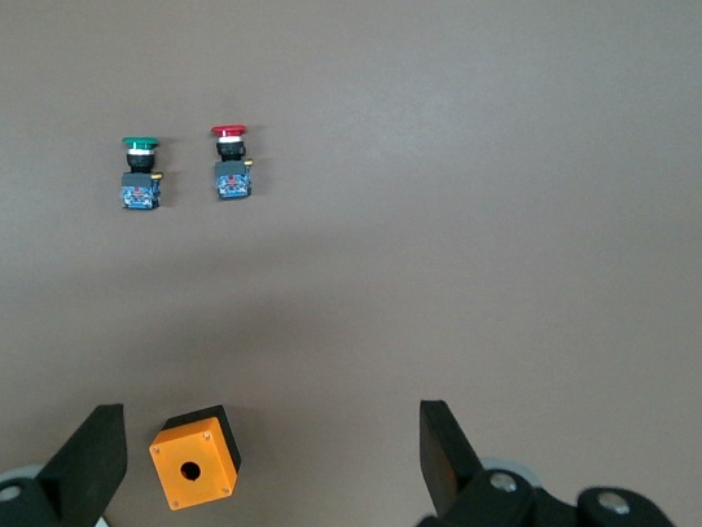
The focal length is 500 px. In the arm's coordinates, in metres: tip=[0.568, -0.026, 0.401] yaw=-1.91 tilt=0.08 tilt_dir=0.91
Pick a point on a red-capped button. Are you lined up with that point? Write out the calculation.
Red-capped button: pixel (231, 163)
Where the gripper would land: (320, 248)
Gap right in the image ≈ -0.094 m
Gap up in the image ≈ 0.095 m
Image right, in the arm's axes = (cos(yaw), sin(yaw)) = (cos(-1.91), sin(-1.91)) = (-0.333, -0.943)
Image up, in the arm's axes = (-sin(yaw), cos(yaw)) = (0.943, -0.333)
Move = gap right * image right + gap up * image up = -0.094 * (-0.333, -0.943) + 0.095 * (0.943, -0.333) = (0.121, 0.057) m
New position = tip + move = (0.568, -0.026) + (0.121, 0.057) = (0.689, 0.031) m
Distance to move = sqrt(0.121^2 + 0.057^2) = 0.134 m
Lined up (within 0.02 m)? 0.134 >= 0.02, so no
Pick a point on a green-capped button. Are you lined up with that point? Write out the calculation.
Green-capped button: pixel (139, 171)
Where the gripper would land: (320, 248)
Gap right in the image ≈ -0.197 m
Gap up in the image ≈ 0.089 m
Image right, in the arm's axes = (cos(yaw), sin(yaw)) = (cos(-1.91), sin(-1.91)) = (-0.333, -0.943)
Image up, in the arm's axes = (-sin(yaw), cos(yaw)) = (0.943, -0.333)
Move = gap right * image right + gap up * image up = -0.197 * (-0.333, -0.943) + 0.089 * (0.943, -0.333) = (0.150, 0.156) m
New position = tip + move = (0.568, -0.026) + (0.150, 0.156) = (0.718, 0.130) m
Distance to move = sqrt(0.150^2 + 0.156^2) = 0.216 m
Lined up (within 0.02 m)? 0.216 >= 0.02, so no
